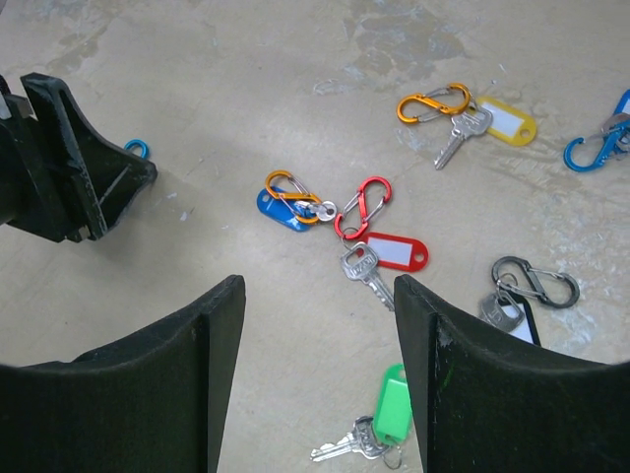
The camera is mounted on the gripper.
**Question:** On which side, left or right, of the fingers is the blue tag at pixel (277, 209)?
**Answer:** Left

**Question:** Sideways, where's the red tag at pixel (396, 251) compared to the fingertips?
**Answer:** Right: 5.2 cm

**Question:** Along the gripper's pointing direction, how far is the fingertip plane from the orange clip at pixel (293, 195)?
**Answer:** Roughly 12.0 cm

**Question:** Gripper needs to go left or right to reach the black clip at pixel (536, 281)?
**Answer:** Right

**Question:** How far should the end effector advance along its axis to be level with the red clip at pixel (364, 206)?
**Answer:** Roughly 10.7 cm

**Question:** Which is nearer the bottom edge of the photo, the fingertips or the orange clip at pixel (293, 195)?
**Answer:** The fingertips

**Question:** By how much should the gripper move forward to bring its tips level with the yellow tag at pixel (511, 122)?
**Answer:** Roughly 14.7 cm

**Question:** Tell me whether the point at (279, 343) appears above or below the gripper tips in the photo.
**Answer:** Below

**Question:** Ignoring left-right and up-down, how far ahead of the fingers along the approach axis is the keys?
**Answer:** Roughly 6.8 cm

